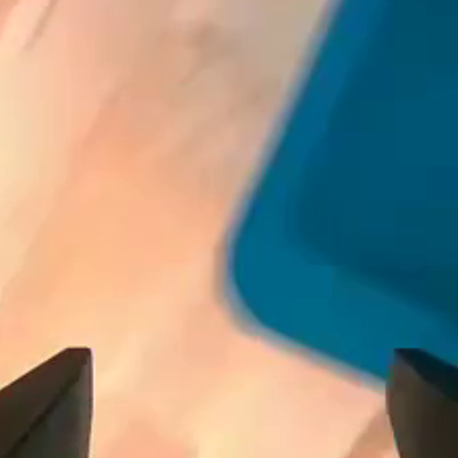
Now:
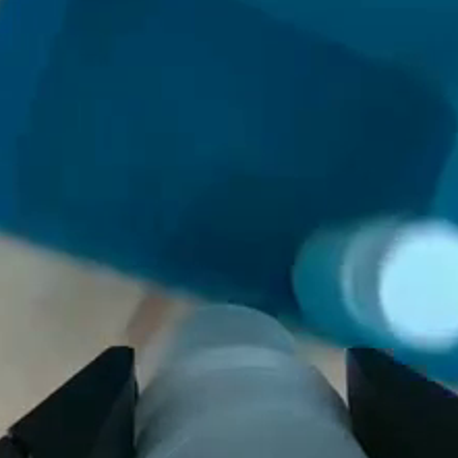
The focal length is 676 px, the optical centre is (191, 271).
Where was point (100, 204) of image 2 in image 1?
[386, 256]
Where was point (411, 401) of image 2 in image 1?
on the gripper
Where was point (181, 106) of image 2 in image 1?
out of view
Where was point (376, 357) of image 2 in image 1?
on the gripper
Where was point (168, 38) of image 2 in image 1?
out of view
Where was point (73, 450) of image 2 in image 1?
on the gripper
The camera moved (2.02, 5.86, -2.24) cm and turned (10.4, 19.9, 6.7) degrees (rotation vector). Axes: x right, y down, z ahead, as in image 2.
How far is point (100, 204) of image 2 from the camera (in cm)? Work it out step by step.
Match in image 1: (386, 256)
Lens distortion: small
Corrected for the turn = (386, 256) rotated by (-10.4, -19.9, -6.7) degrees = (151, 370)
Disparity in y = 370 - 204 = 166 px
Pixels from centre = 370 - 271 = 99 px
Depth = (focal length × move down - pixels from centre × move ahead) / disparity = (676 × 5.86 - 99 × (-2.24)) / 166 = (3961.36 - (-221.76)) / 166 = 4183.12 / 166 = 25.2 cm
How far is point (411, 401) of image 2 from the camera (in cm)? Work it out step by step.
Match in image 1: it moves with the camera, so can't triangulate
Depth by eye ≈ 8.5 cm
